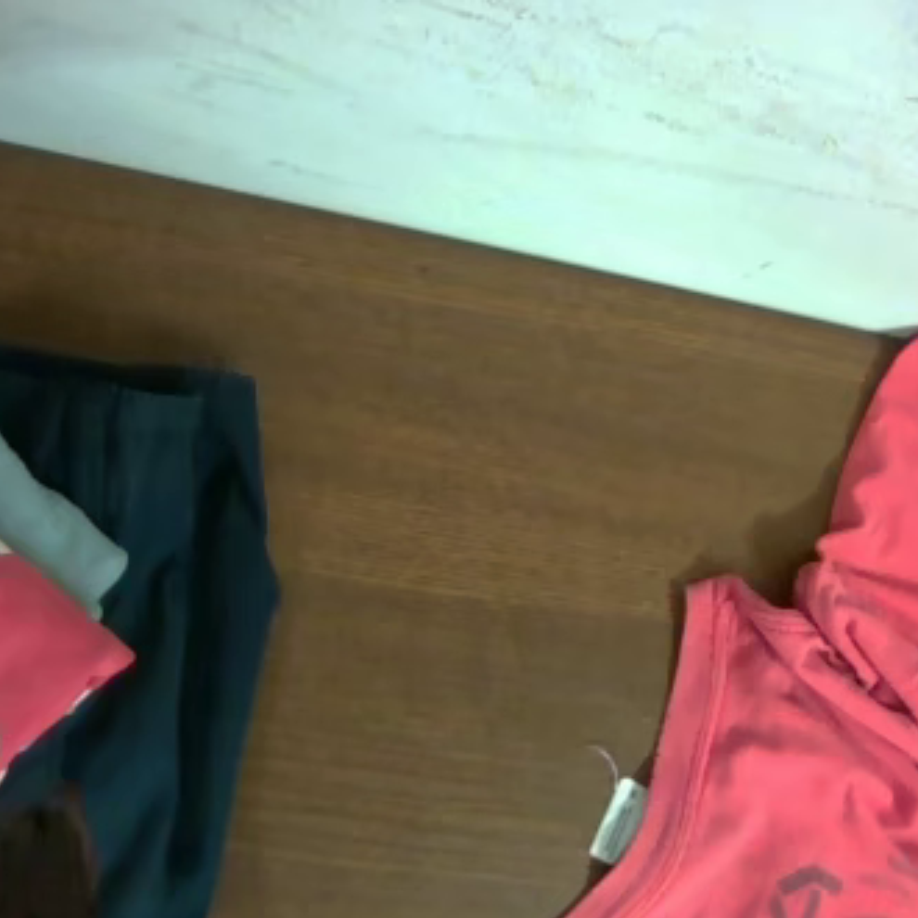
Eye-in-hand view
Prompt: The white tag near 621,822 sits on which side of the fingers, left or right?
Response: right

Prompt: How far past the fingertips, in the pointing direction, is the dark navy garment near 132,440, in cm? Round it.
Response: 19

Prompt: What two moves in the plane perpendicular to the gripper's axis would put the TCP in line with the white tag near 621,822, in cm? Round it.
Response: right: 3, down: 19

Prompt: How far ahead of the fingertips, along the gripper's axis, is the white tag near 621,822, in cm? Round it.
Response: 19

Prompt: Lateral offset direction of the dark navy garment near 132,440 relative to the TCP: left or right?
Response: left

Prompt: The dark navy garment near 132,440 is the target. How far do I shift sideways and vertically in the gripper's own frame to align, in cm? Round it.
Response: left: 13, down: 4

